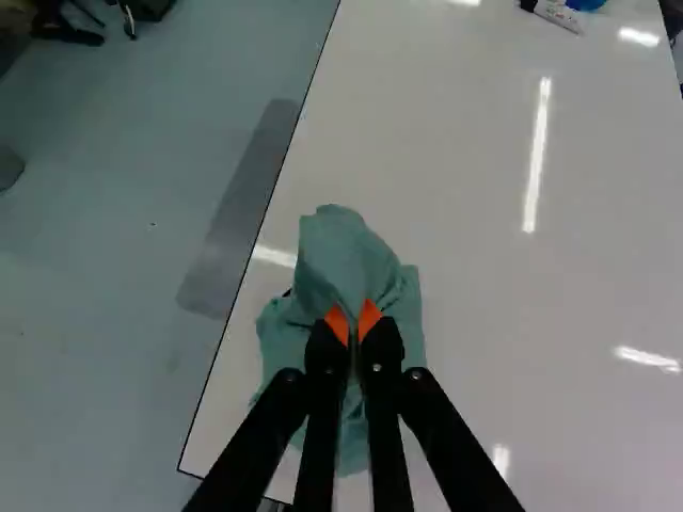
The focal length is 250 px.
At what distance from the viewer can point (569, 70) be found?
403mm

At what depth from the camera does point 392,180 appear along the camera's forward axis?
35.1 centimetres

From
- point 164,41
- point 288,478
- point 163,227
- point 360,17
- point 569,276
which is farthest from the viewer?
point 164,41

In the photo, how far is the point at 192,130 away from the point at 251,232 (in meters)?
0.641

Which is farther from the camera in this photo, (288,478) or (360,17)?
(360,17)

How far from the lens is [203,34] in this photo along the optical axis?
55.12 inches

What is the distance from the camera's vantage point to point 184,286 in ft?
3.494

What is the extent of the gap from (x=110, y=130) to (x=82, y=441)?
1.418 m

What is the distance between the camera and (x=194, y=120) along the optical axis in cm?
126.3

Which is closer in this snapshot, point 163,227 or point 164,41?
point 163,227

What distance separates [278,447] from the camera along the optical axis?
0.350 ft

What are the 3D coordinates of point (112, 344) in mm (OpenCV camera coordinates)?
(-970, 317, 1013)

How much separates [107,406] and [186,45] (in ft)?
6.011

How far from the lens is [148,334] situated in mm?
1019

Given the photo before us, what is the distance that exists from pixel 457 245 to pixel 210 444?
0.361 m

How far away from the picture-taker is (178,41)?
139.5cm

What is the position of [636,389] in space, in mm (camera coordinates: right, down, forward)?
(325, 142, 278)

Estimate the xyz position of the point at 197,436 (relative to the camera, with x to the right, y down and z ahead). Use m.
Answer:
(-0.165, 0.183, 0.269)

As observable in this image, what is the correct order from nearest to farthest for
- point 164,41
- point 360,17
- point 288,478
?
point 288,478, point 360,17, point 164,41

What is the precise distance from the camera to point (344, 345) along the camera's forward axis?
142mm

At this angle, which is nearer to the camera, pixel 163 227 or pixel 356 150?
pixel 356 150

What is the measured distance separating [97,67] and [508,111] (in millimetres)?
2140

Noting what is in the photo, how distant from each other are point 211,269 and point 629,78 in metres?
1.297
